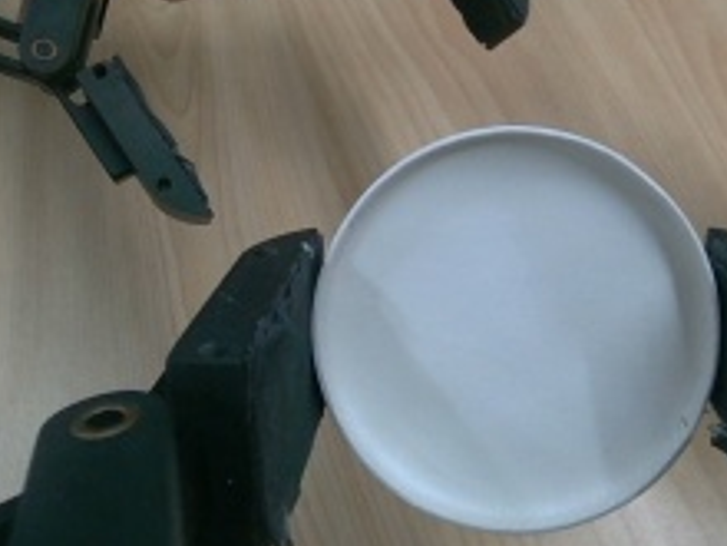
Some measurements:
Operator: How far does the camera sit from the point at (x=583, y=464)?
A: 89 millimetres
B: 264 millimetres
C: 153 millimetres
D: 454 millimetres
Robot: A: 89 millimetres
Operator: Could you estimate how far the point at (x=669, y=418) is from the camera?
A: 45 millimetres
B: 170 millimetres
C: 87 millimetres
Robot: C: 87 millimetres
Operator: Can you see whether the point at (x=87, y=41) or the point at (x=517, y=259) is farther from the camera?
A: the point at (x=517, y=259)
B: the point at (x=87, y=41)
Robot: B: the point at (x=87, y=41)
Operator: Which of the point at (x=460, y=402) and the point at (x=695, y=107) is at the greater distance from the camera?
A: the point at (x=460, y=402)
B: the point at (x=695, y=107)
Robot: B: the point at (x=695, y=107)
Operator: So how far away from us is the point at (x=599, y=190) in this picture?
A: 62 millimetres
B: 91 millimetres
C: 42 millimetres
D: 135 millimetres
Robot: B: 91 millimetres
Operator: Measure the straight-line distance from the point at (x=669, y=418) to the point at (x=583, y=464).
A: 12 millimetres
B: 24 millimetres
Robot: A: 12 millimetres
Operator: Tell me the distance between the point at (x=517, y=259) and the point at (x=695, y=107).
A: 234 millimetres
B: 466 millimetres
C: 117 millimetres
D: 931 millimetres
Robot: A: 234 millimetres
